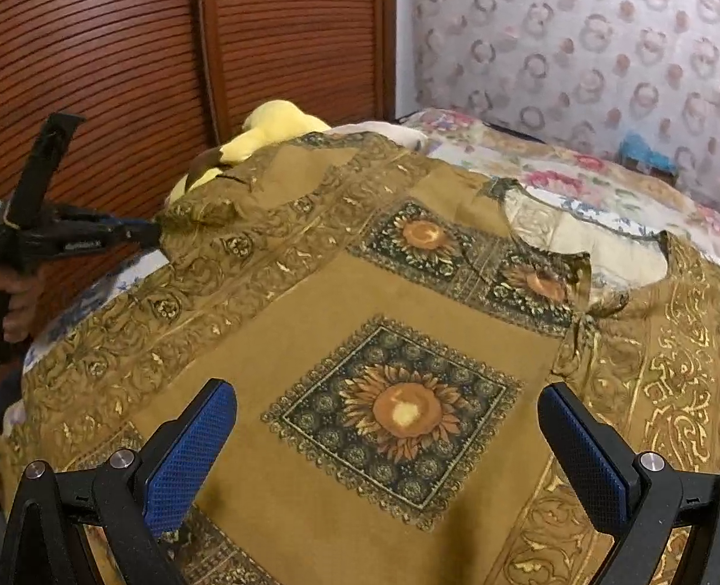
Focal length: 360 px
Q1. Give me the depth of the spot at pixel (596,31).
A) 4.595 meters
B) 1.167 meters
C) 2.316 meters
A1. B

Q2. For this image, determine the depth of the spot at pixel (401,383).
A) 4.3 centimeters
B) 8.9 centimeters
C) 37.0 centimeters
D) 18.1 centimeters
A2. D

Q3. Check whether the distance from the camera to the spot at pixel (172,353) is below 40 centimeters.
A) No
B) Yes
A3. B

